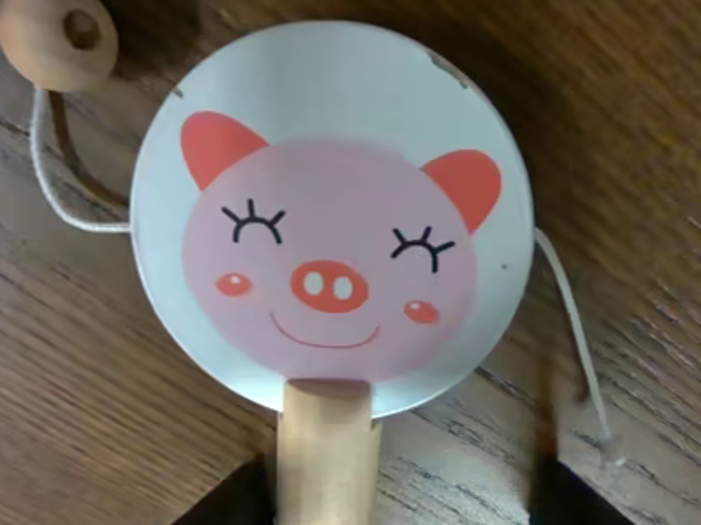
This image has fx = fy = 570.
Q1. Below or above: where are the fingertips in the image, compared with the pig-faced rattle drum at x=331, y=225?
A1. below

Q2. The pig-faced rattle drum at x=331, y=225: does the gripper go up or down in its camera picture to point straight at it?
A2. up

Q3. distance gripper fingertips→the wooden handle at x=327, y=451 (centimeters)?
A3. 2.4

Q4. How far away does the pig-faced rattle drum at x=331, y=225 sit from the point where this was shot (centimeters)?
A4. 6.8

